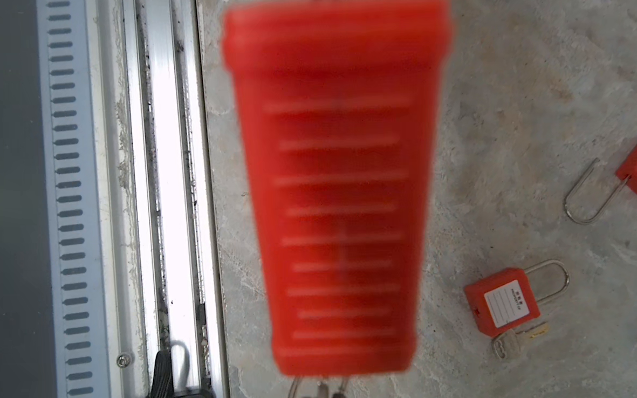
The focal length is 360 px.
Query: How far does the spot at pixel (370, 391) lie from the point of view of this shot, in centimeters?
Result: 29.9
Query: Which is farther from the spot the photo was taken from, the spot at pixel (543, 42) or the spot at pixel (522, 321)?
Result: spot at pixel (543, 42)
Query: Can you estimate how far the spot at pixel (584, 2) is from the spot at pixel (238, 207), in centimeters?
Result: 36.2
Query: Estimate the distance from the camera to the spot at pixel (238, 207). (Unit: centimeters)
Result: 30.6
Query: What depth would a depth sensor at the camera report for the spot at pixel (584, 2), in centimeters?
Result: 34.6
